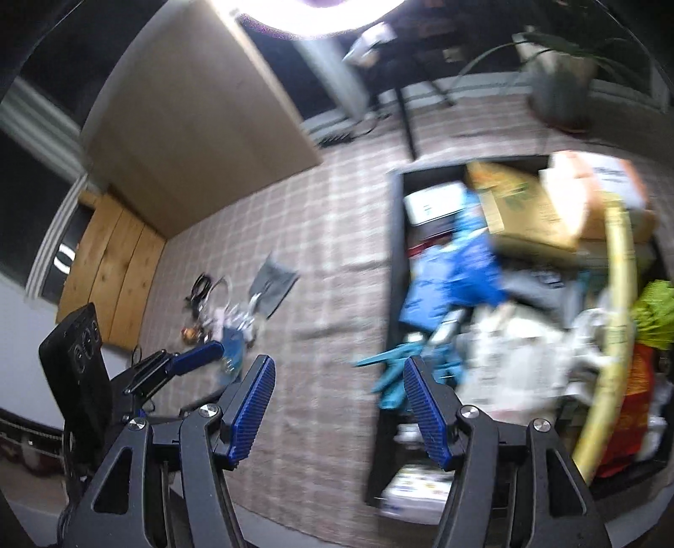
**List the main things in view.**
gripper jaws, full black bin, checked cloth, potted plant, wooden boards, small loose items

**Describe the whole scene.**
A black gripper with blue-padded jaws reaches over a surface covered with a checked cloth. On the right is a black bin crammed with boxes, bags, a blue glove and a long yellow object, and on the left are a few small loose items. Wooden panels, a potted plant and dark windows stand around the edges, with a bright light overhead.

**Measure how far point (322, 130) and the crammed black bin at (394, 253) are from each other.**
around 0.400 m

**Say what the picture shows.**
A gripper with blue pads is held over a checked cloth, beside a black bin packed with assorted items.

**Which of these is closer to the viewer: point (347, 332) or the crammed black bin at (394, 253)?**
the crammed black bin at (394, 253)

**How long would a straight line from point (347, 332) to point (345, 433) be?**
around 0.115 m

